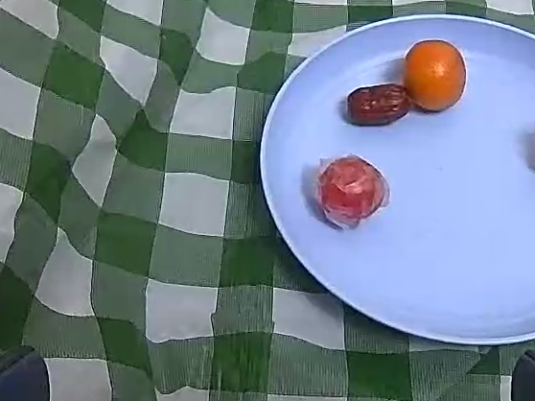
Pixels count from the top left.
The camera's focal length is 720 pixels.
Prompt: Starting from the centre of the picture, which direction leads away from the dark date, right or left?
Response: left

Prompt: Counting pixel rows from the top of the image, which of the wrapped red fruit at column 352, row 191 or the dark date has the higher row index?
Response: the wrapped red fruit

